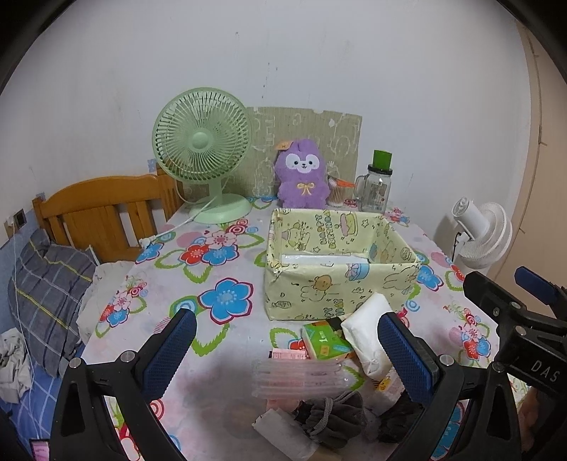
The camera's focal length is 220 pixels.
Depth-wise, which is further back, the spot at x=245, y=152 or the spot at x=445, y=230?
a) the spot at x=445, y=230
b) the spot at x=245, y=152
a)
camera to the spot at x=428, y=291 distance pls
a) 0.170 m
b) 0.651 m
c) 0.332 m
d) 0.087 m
c)
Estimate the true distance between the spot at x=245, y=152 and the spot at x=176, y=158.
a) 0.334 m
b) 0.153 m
b)
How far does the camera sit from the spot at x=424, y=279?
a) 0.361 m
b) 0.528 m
a)
